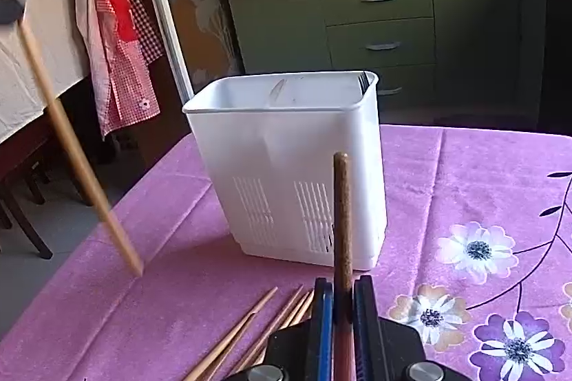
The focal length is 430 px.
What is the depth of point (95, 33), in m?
1.11
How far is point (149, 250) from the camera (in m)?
0.42
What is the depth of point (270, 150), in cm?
30.4
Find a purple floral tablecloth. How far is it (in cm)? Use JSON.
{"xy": [512, 186], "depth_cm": 42.3}
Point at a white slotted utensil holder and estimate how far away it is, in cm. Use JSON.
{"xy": [271, 151], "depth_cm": 30.3}
